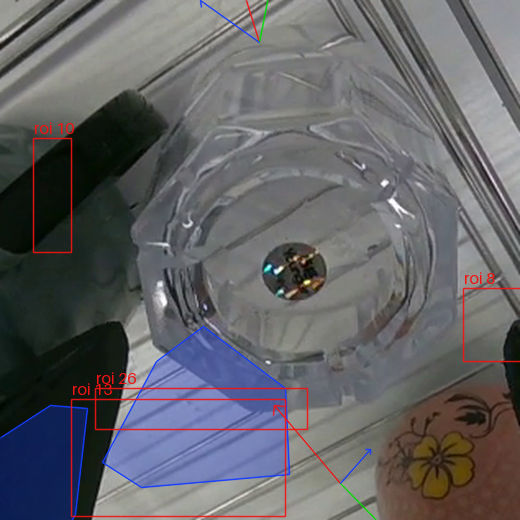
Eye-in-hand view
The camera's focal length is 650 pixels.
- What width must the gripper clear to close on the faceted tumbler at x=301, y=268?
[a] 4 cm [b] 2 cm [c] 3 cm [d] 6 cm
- [d]
